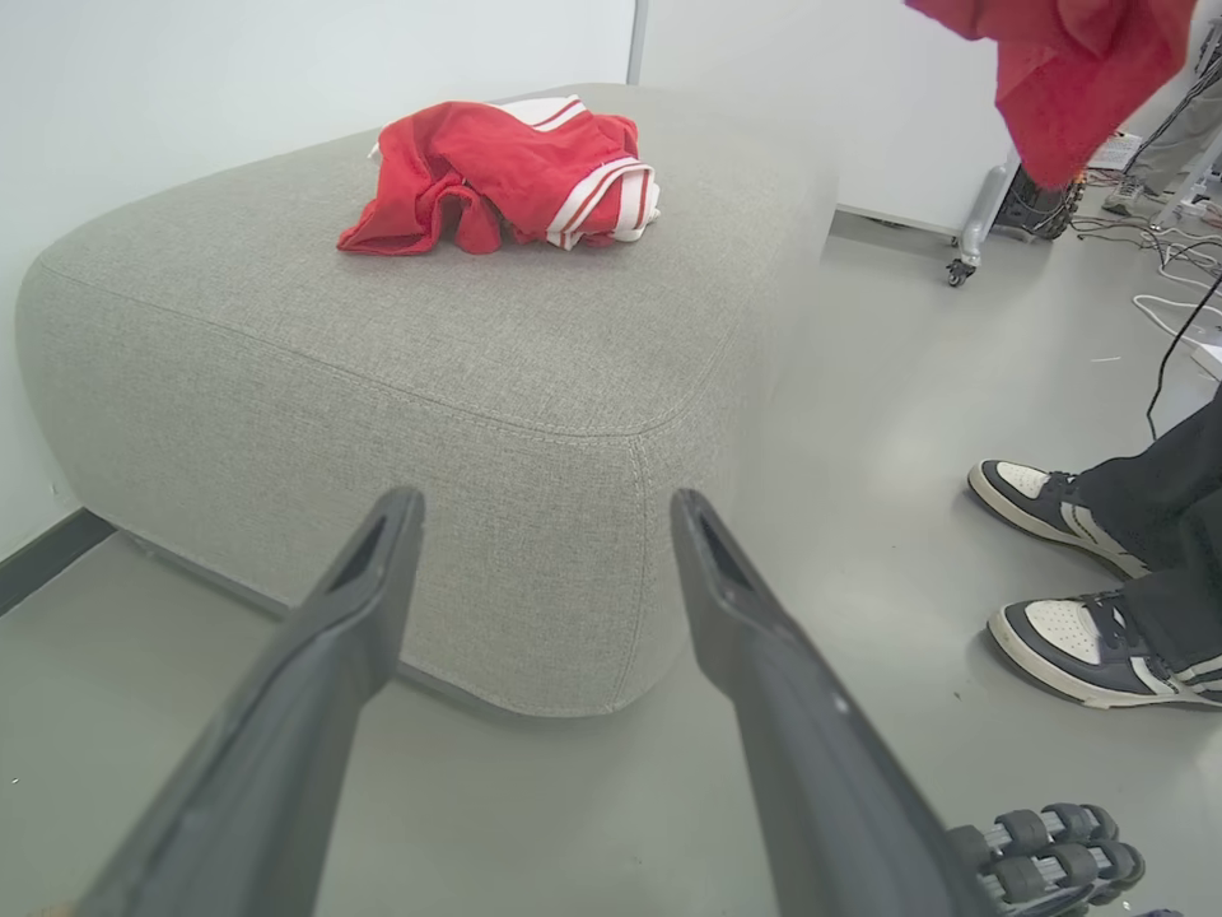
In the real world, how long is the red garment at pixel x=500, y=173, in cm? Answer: Roughly 18.2 cm.
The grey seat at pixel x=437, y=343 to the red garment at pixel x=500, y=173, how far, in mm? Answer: Roughly 122 mm.
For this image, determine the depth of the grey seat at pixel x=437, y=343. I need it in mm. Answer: Roughly 363 mm.
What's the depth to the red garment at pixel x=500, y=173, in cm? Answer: Roughly 38.8 cm.
